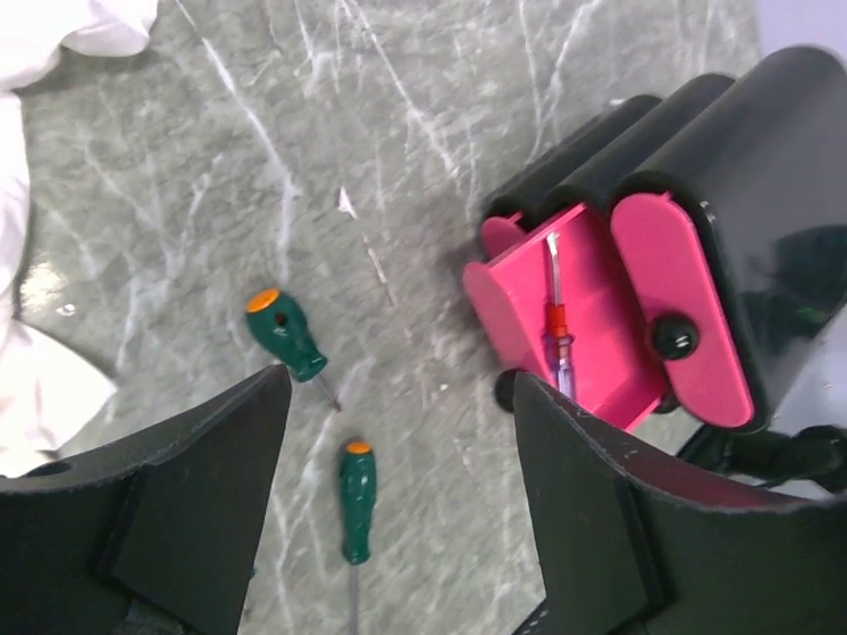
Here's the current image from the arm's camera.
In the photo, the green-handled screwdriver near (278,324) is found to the left of the gripper.
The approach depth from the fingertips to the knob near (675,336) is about 108 millimeters.
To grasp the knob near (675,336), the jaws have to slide right.
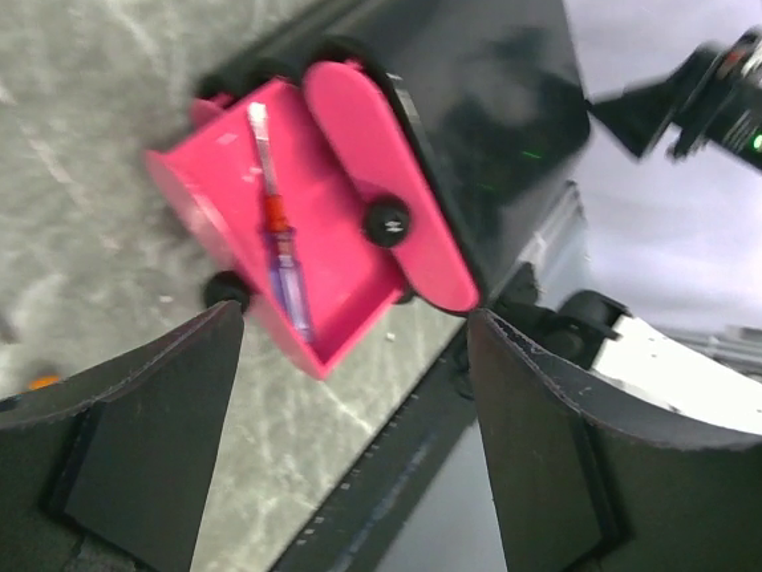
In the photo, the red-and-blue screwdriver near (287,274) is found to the left of the gripper.
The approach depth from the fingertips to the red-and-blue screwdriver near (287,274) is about 120 millimeters.
